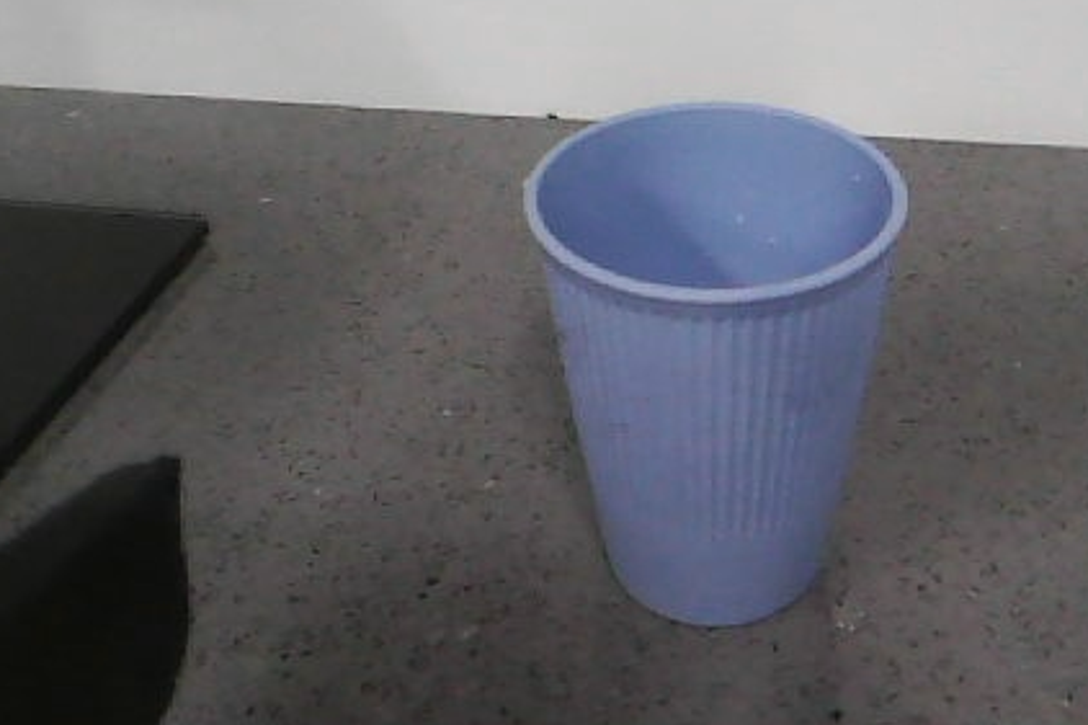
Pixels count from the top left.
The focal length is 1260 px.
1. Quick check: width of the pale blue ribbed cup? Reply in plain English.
Edge to edge, the pale blue ribbed cup spans 0.069 metres.
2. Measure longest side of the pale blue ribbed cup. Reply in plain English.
The true length of the pale blue ribbed cup, not its pixel size, is 0.119 metres.
